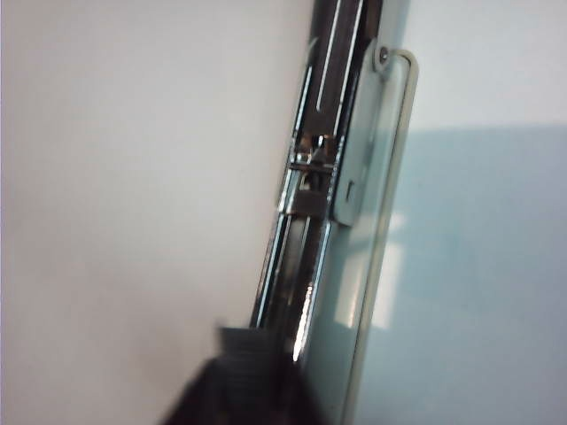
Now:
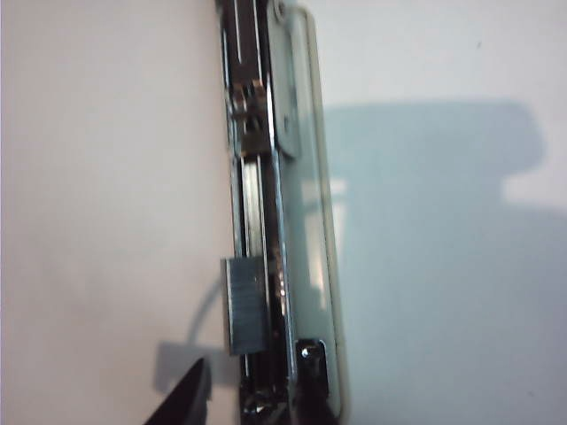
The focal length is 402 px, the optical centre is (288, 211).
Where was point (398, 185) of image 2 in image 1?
[494, 270]
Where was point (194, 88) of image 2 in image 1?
[255, 130]
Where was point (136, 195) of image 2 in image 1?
[182, 241]
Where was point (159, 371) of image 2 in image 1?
out of view
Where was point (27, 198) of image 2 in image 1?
[72, 231]
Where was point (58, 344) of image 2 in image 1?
[85, 394]
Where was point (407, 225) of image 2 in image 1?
[502, 322]
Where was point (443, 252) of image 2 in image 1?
[549, 365]
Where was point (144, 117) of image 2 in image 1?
[199, 157]
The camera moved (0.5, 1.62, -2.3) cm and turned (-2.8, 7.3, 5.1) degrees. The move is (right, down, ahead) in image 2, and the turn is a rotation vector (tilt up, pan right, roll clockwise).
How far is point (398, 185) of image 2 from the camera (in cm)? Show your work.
Match in image 1: (494, 270)
Lens distortion: small
Without the rotation = (494, 270) rotated by (2.8, -7.3, -5.1) degrees = (435, 232)
Shift in y = 232 - 185 = 47 px
Pixels from centre = 232 - 211 = 21 px
Depth = (focal length * move down - pixels from centre * move ahead) / shift = (402 * 1.62 - 21 * (-2.3)) / 47 = (651.24 - (-48.3)) / 47 = 699.54 / 47 = 14.9 cm
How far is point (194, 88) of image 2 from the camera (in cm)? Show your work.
Match in image 1: (255, 130)
Lens distortion: small
Without the rotation = (255, 130) rotated by (2.8, -7.3, -5.1) degrees = (194, 113)
Shift in y = 113 - 88 = 25 px
Pixels from centre = 113 - 211 = -98 px
Depth = (focal length * move down - pixels from centre * move ahead) / shift = (402 * 1.62 - (-98) * (-2.3)) / 25 = (651.24 - 225.4) / 25 = 425.84 / 25 = 17.0 cm
